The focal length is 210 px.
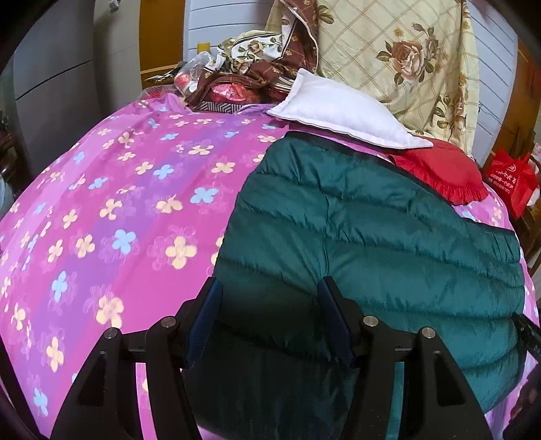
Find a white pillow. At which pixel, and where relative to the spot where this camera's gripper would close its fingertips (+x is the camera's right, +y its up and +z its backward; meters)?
[342, 112], offset (0.178, 0.322, -0.309)

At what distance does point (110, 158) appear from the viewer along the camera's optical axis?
334mm

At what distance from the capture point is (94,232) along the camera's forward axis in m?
0.215

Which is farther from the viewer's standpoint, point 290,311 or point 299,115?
point 299,115

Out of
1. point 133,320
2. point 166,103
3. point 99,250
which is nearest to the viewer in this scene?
point 133,320

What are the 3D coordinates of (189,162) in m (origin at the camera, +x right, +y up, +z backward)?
(-0.142, 0.113, -0.333)

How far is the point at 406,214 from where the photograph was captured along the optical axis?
0.457ft

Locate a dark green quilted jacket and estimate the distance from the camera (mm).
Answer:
(365,237), 132 mm

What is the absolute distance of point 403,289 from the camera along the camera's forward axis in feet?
0.355

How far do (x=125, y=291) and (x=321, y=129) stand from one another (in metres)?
0.516

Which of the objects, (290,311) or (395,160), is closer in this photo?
(290,311)

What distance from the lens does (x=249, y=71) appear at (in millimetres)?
579

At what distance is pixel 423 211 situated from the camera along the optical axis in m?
0.139

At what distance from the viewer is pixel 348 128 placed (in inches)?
17.35

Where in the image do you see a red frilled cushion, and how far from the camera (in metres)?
[439,172], 0.353 metres

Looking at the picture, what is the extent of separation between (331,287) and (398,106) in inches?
34.04

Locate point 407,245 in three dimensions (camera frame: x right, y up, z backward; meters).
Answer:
(0.097, -0.013, -0.124)

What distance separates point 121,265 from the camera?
0.191 metres

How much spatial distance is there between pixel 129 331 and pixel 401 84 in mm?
949

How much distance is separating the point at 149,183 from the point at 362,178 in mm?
304
